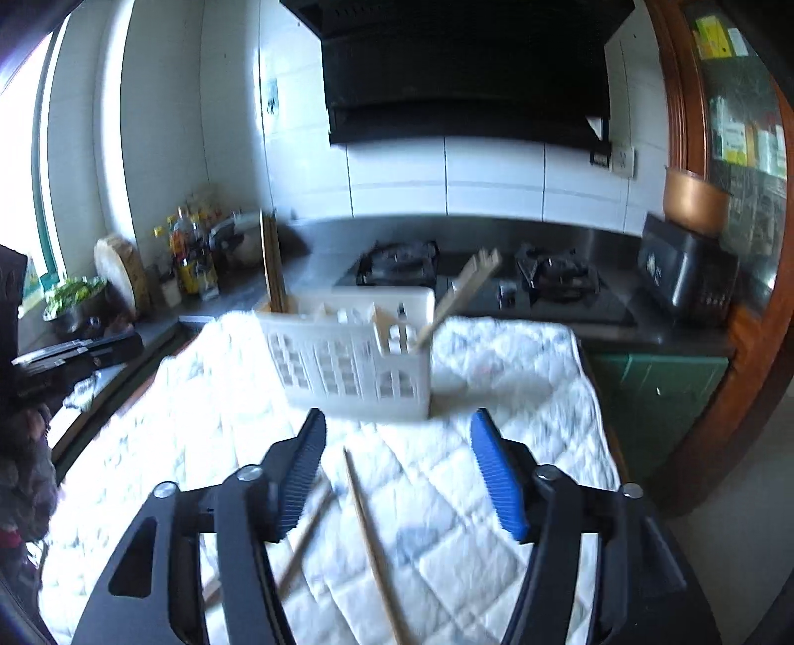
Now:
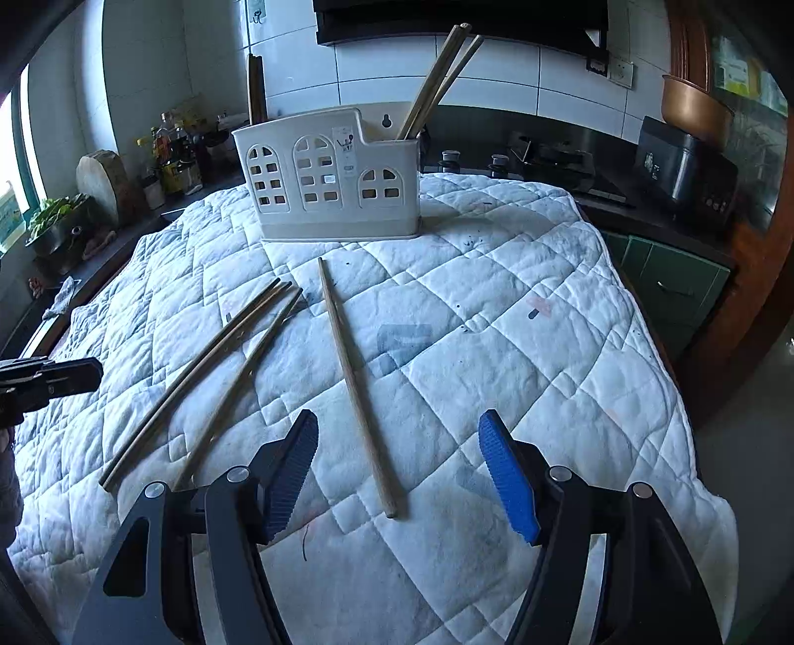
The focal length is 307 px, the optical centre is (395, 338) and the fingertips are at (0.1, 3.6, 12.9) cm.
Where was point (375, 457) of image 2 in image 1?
[395, 625]
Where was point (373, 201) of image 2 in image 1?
[390, 398]
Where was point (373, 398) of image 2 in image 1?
[393, 585]
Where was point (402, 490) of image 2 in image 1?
out of view
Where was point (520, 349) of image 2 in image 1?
[506, 543]
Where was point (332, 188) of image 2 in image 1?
[352, 384]
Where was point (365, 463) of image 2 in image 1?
[389, 628]
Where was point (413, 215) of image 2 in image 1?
[425, 400]
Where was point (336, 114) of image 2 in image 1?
[355, 327]
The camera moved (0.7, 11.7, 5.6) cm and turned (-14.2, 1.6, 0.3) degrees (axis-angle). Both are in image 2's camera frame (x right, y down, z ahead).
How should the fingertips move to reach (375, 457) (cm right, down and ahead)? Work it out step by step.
In image 1: (395, 625)
Lens distortion: too large to triangulate
Estimated depth ≈ 15.4 cm
Right of the camera ≈ -1.1 cm
Down from the camera ≈ 6.4 cm
From the fingertips = (right, down, depth) - fingertips = (-1.1, 6.4, 15.4) - (0.1, 3.6, 12.9) = (-1.2, 2.8, 2.5) cm
Between the fingers? no
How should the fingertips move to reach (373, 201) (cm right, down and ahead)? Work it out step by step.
In image 1: (390, 398)
Lens distortion: too large to triangulate
Estimated depth ≈ 28.3 cm
Right of the camera ≈ -2.2 cm
Down from the camera ≈ -13.6 cm
From the fingertips = (right, down, depth) - fingertips = (-2.2, -13.6, 28.3) - (0.1, 3.6, 12.9) = (-2.3, -17.2, 15.4) cm
Between the fingers? no
